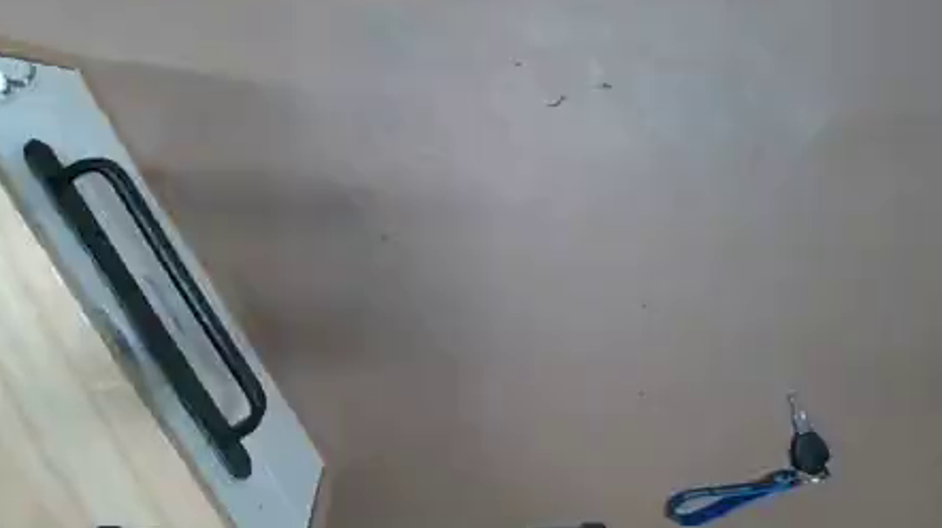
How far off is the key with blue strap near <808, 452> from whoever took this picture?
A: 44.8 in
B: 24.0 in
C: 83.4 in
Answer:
B
